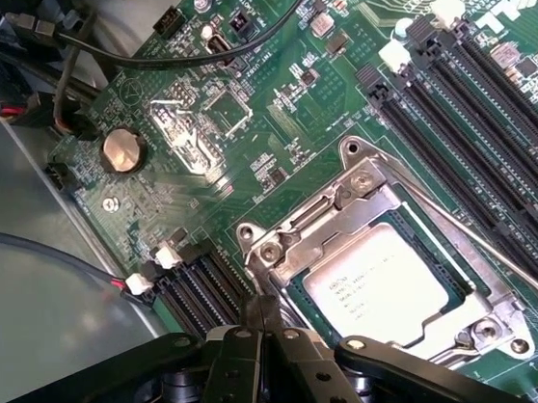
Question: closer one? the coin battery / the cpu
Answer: The cpu

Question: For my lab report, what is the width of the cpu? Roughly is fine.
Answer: 4 centimeters

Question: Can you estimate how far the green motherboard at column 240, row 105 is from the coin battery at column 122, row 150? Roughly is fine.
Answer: 6 centimeters

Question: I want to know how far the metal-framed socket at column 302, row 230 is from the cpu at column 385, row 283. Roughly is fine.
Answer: 4 centimeters

